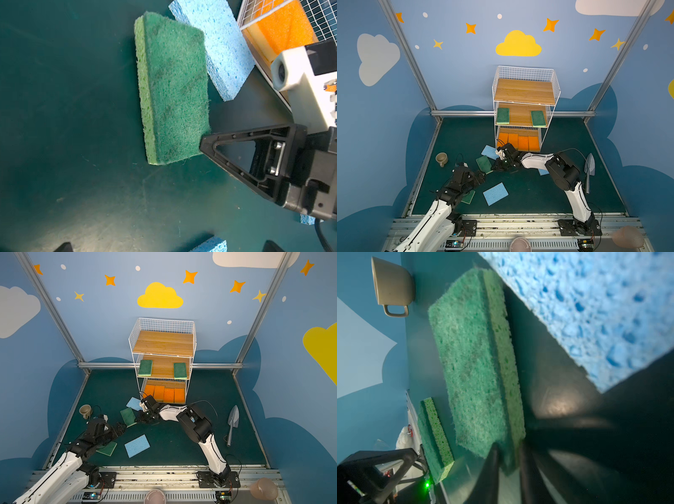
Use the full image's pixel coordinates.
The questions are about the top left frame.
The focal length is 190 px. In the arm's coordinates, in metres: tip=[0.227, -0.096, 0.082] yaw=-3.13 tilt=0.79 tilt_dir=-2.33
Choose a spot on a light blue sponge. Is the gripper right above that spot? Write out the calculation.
Light blue sponge: at (213, 36)
Spot straight below the gripper: (117, 206)
Error right in the picture ≈ 0.097 m
Error up in the picture ≈ 0.158 m
Picture right, in the arm's axes = (cos(yaw), sin(yaw)) = (cos(-3.13), sin(-3.13)) = (-1.000, -0.012)
Picture up, in the arm's axes = (-sin(yaw), cos(yaw)) = (0.012, -1.000)
Move = error right × picture right + error up × picture up = 0.097 × (-1.000, -0.012) + 0.158 × (0.012, -1.000) = (-0.095, -0.159) m
Goal = tip + move = (0.227, -0.096) + (-0.095, -0.159) = (0.132, -0.255) m
Distance to move = √((-0.095)² + (-0.159)²) = 0.185 m
Lined up (within 0.02 m)? 0.185 ≥ 0.02, so no
